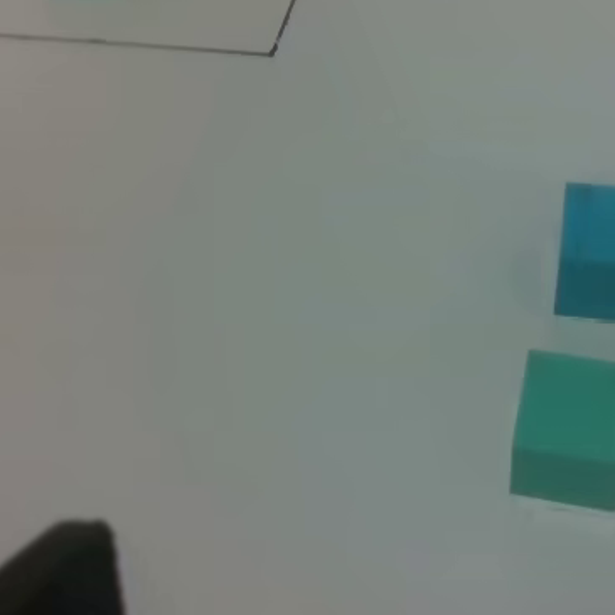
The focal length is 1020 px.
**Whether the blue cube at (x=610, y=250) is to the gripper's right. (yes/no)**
yes

